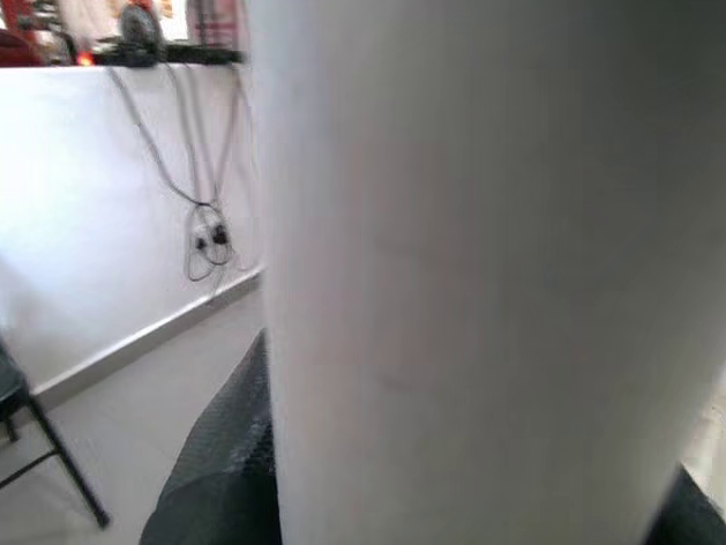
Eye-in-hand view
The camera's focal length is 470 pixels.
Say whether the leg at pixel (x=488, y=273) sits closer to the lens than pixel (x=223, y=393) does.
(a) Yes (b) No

a

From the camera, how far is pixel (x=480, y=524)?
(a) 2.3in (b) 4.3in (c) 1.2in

a

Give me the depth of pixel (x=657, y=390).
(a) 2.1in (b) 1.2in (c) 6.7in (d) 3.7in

a

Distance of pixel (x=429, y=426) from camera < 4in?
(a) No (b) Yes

b

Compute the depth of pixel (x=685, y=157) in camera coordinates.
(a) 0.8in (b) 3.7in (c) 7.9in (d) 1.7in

d

